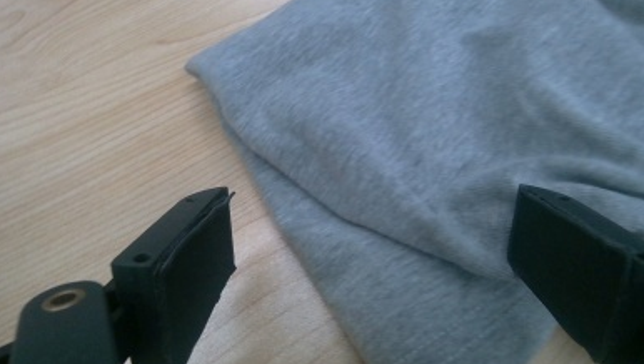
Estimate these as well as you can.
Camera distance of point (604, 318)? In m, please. around 0.065 metres
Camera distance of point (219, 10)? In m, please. around 0.177 metres
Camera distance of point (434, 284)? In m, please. around 0.104 metres
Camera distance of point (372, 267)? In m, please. around 0.108 metres
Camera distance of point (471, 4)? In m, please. around 0.167 metres
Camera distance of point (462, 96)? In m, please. around 0.146 metres
